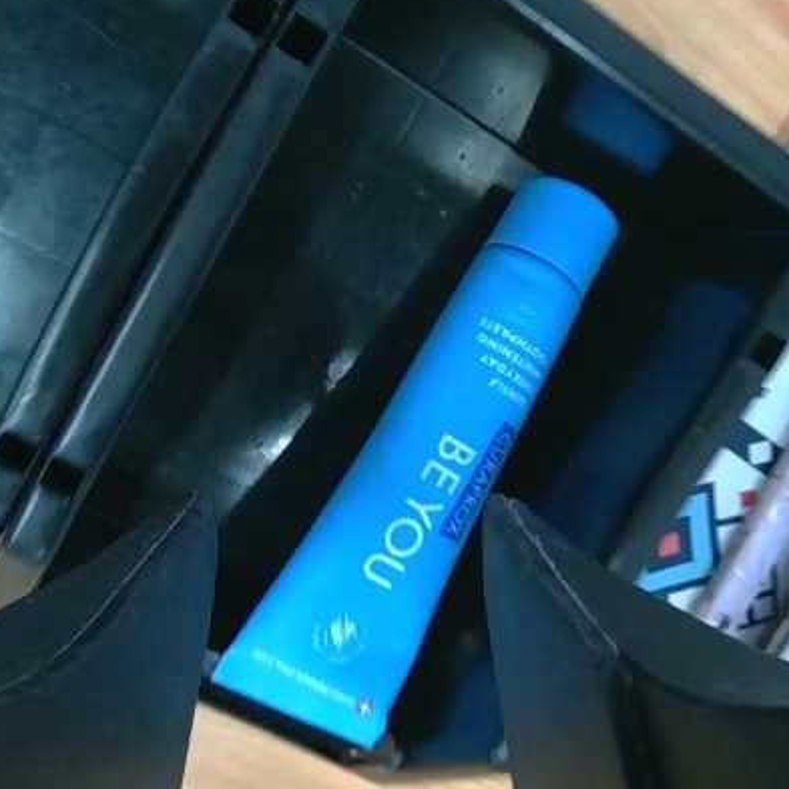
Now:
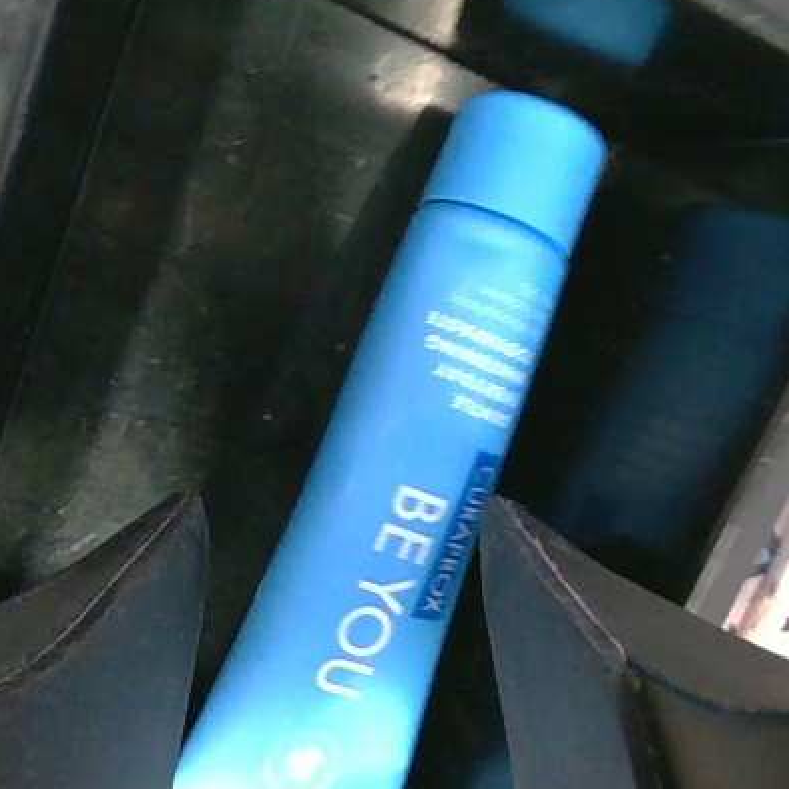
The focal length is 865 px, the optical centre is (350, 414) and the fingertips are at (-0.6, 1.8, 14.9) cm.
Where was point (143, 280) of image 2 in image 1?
[276, 269]
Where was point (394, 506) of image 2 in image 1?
[438, 448]
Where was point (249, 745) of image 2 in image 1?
[305, 615]
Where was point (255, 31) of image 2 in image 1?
[386, 110]
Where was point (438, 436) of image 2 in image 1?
[476, 405]
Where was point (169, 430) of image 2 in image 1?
[272, 385]
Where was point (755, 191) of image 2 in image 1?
[714, 265]
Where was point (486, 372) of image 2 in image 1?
[516, 364]
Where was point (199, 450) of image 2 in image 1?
[292, 404]
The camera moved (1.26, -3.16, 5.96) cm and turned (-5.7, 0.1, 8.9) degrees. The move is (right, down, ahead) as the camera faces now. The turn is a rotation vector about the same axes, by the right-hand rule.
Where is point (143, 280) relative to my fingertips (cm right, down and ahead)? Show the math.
In image 1: (276, 269)
Lens distortion: small
Corrected for the turn = (276, 269) rotated by (5.7, -0.1, -8.9) degrees = (244, 193)
Shift in x = 244 - 143 = 101 px
Pixels from centre = 244 - 350 = -106 px
Depth = (focal length * move right - pixels from centre * move ahead) / shift = (865 * 1.26 - (-106) * 5.96) / 101 = (1089.9 - (-631.76)) / 101 = 1721.66 / 101 = 17.0 cm
Right of the camera = (x - centre x) * depth / focal length = (143 - 350) * 17.0 / 865 = -4.1 cm
Down from the camera = (y - centre y) * depth / focal length = (280 - 414) * 17.0 / 865 = -2.6 cm
Offset = (right, down, depth) - fingertips = (-4.1, -2.6, 17.0) - (-0.6, 1.8, 14.9) = (-3.5, -4.4, 2.1) cm
Is that point where the fingertips would close? no
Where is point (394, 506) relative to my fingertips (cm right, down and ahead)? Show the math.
In image 1: (438, 448)
Lens distortion: small
Corrected for the turn = (438, 448) rotated by (5.7, -0.1, -8.9) degrees = (434, 348)
Shift in y = 348 - 506 = -158 px
Pixels from centre = 348 - 414 = -66 px
Depth = (focal length * move down - pixels from centre * move ahead) / shift = (865 * (-3.16) - (-66) * 5.96) / (-158) = (-2733.4 - (-393.36)) / (-158) = -2340.04 / (-158) = 14.8 cm
Right of the camera = (x - centre x) * depth / focal length = (394 - 350) * 14.8 / 865 = 0.8 cm
Down from the camera = (y - centre y) * depth / focal length = (506 - 414) * 14.8 / 865 = 1.6 cm
Offset = (right, down, depth) - fingertips = (0.8, 1.6, 14.8) - (-0.6, 1.8, 14.9) = (1.4, -0.2, -0.1) cm
Is that point where the fingertips would close? yes
